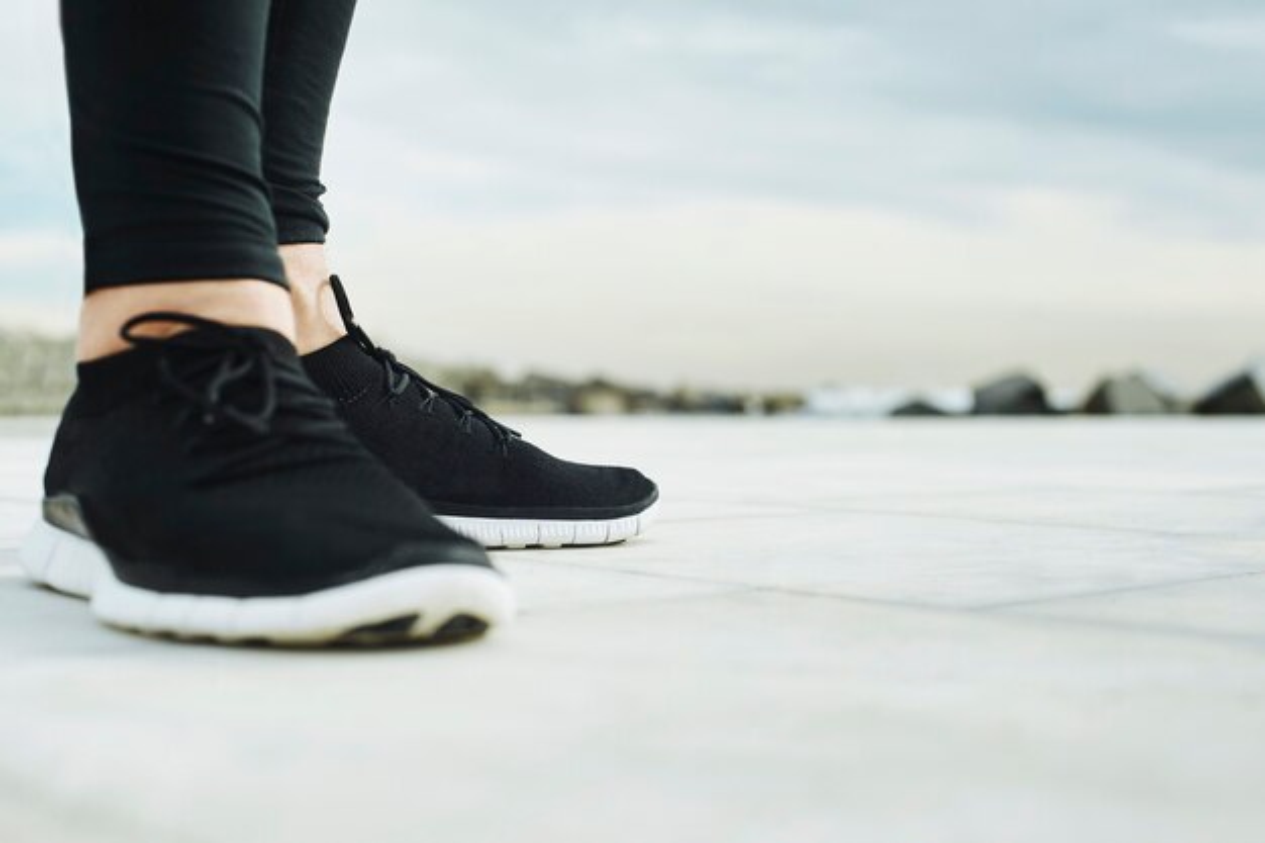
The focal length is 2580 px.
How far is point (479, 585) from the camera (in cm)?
115.1
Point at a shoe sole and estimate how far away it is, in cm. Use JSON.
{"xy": [277, 615], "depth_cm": 115.3}
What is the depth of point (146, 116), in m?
1.257
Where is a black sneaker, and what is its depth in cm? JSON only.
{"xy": [241, 504], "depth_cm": 120.8}
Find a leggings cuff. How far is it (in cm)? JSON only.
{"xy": [178, 263], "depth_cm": 125.9}
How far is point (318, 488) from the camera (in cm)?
121.0
